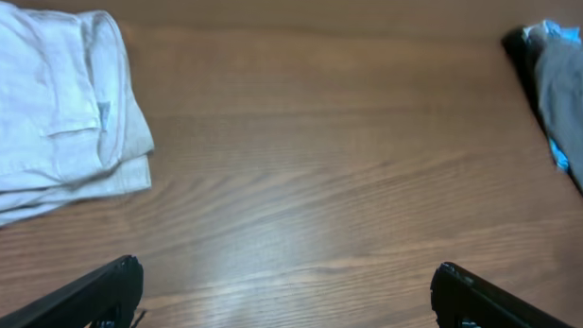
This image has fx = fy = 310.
Depth reading at the spot at pixel (x=7, y=16)? Answer in m. Tell me briefly.
Looks like 0.326 m.
what is distance of the spot at pixel (x=116, y=127) to the camera
Answer in m. Answer in a sentence.
Its depth is about 0.341 m.
From the camera, how far is the spot at pixel (x=249, y=185)? Answer in m. Answer in a sentence.
I'd estimate 0.380 m.
Measure the spot at pixel (x=4, y=83) to the spot at pixel (x=218, y=149), straight line. Answer in m. Answer in a sentence.
I'd say 0.233 m.
What is the distance between the spot at pixel (x=249, y=185) and the spot at pixel (x=351, y=259), measured point to point? Answer in m. Answer in a sentence.
It comes to 0.154 m.
Can you tell if the spot at pixel (x=351, y=259) is more than 0.6 m away from the camera? True or false?
False.
